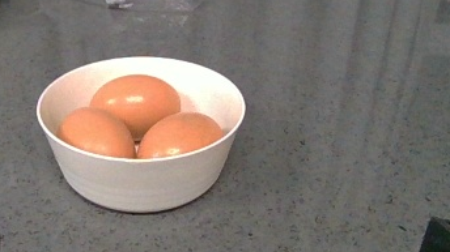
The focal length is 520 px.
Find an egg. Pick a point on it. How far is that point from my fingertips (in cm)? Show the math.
Where the fingertips would meet: at (200, 233), depth ≈ 10.0 cm
Egg: at (182, 132), depth ≈ 27.9 cm
Forward = object depth - fingertip depth = 27.9 - 10.0 = 17.9 cm
Right of the fingertips ≈ 0.5 cm
Down from the fingertips ≈ -1.4 cm
Total distance = √(forward² + right² + down²) = √(17.9² + 0.5² + (-1.4)²) = 18.0 cm
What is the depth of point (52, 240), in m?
0.27
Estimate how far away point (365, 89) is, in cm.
41.6
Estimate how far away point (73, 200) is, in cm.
29.6
